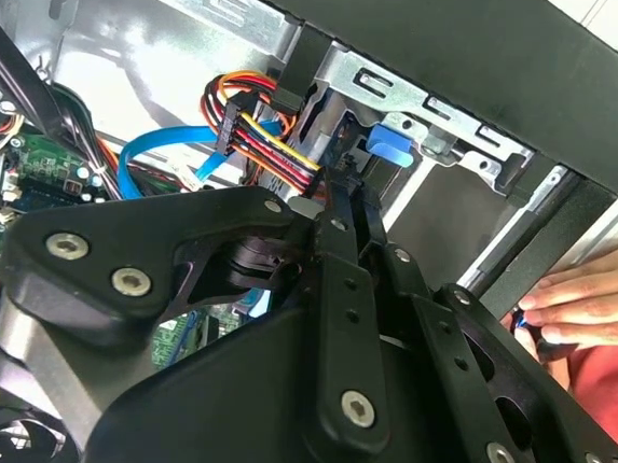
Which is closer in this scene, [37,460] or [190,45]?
[190,45]

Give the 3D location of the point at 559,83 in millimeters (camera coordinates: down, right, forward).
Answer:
(-46, 77, 129)

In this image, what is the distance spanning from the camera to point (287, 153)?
154 mm

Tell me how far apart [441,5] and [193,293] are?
3.95 inches

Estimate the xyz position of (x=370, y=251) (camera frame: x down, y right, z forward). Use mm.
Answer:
(6, 19, 135)

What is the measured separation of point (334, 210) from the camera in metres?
0.131

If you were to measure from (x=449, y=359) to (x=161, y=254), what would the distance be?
0.058m

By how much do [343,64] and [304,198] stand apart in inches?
1.75

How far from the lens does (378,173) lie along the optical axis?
164 mm

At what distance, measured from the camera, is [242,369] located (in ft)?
0.229

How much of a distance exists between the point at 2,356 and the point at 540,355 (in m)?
0.440

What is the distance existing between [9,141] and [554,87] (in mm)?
309

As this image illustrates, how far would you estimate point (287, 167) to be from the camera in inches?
6.05

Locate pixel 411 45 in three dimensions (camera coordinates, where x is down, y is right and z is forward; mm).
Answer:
(-53, 29, 119)

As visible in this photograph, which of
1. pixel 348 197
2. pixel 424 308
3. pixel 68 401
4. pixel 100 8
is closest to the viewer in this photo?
pixel 68 401

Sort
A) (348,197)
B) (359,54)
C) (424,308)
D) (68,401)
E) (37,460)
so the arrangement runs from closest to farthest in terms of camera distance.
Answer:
(68,401) < (424,308) < (359,54) < (348,197) < (37,460)

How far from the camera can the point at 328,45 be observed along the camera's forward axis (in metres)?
0.120

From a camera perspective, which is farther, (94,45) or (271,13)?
(94,45)

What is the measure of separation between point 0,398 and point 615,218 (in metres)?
0.560

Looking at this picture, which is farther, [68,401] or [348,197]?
[348,197]

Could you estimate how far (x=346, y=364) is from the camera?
70 mm

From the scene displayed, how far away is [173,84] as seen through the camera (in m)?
0.285

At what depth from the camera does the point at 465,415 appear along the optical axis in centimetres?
7.0
